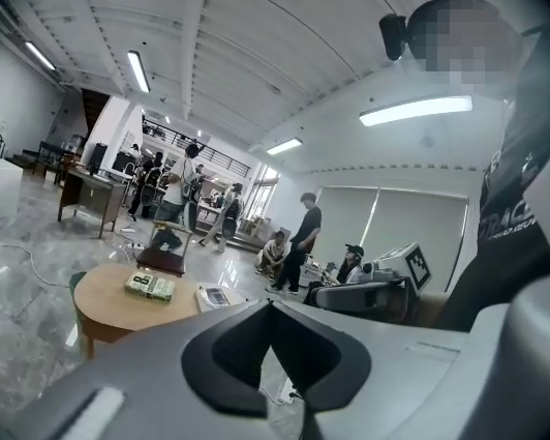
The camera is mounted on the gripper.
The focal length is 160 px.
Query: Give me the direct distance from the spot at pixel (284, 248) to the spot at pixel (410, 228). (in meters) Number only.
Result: 2.51
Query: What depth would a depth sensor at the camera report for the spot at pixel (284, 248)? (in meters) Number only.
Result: 3.28
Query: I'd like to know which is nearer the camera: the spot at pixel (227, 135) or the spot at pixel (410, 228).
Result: spot at pixel (410, 228)
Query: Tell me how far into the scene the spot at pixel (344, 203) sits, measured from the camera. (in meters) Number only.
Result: 3.78
